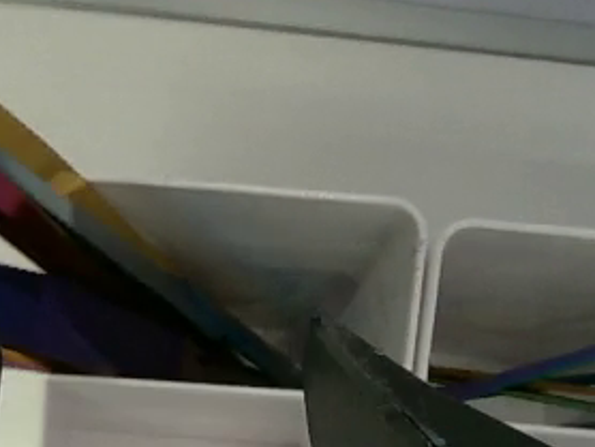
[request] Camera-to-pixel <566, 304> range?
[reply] I'd estimate 26.9 centimeters.
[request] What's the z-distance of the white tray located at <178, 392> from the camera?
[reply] 21.9 centimeters, roughly.
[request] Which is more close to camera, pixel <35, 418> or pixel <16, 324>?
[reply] Pixel <16, 324> is closer to the camera.
